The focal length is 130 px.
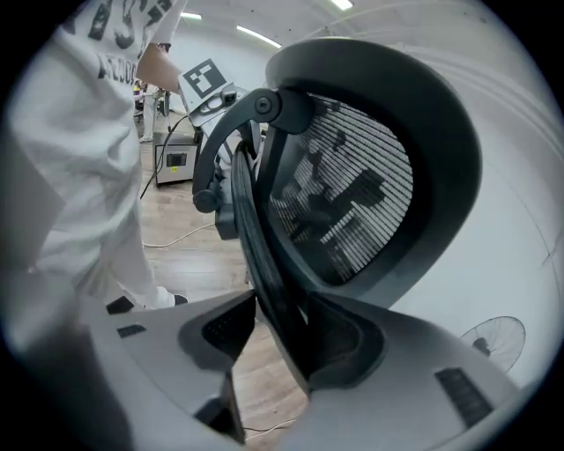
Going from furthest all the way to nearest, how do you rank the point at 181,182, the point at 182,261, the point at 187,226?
the point at 181,182 → the point at 187,226 → the point at 182,261

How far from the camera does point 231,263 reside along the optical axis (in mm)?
956

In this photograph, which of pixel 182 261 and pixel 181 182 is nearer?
pixel 182 261

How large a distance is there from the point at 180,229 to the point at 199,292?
52.9cm

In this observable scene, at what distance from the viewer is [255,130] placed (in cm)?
22.6

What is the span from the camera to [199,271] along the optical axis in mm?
802

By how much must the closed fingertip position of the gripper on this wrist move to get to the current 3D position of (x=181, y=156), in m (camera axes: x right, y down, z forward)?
(-0.936, -0.684, 0.869)

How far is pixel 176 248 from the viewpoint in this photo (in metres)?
0.81

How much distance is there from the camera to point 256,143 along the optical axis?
0.770ft

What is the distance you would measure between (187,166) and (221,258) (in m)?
0.98

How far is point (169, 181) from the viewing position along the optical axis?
104.3 centimetres

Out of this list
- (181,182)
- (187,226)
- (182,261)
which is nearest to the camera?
(182,261)

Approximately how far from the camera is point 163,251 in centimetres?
75.0

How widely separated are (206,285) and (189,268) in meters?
0.17

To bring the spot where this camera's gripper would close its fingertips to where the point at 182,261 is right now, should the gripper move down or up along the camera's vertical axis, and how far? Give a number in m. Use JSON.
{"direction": "down", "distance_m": 0.209}

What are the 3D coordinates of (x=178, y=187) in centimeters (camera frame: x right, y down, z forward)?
(-108.0, -38.3, 114.2)

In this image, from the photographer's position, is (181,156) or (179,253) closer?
(179,253)

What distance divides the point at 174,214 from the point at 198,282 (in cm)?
63.6

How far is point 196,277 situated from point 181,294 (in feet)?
0.50

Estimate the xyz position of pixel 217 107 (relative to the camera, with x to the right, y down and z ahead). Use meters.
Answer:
(-0.112, -0.201, 0.169)

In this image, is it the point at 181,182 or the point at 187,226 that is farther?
the point at 181,182

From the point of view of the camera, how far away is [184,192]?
115.0 centimetres

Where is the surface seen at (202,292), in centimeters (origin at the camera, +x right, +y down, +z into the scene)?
(-52.3, 45.0, 73.0)

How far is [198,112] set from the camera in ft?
0.54

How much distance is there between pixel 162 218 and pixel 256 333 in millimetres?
1142

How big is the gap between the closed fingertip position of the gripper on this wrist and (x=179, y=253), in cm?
102.8
